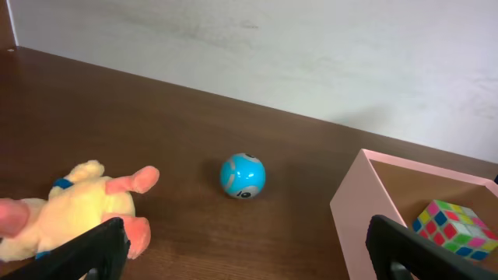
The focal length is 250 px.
<question>Viewing this image upside down (turned, not mirrored), which side of the colourful puzzle cube at (448, 224) is the blue ball on, left or right?
[A] left
[B] right</question>
<answer>[B]</answer>
<question>Choose false or true: the colourful puzzle cube at (448, 224) is to the right of the blue ball.
[A] true
[B] false</question>
<answer>[A]</answer>
<question>In a top-to-bottom list of what's in the photo, would the blue ball be placed after the colourful puzzle cube at (448, 224)?
[A] no
[B] yes</question>
<answer>[A]</answer>
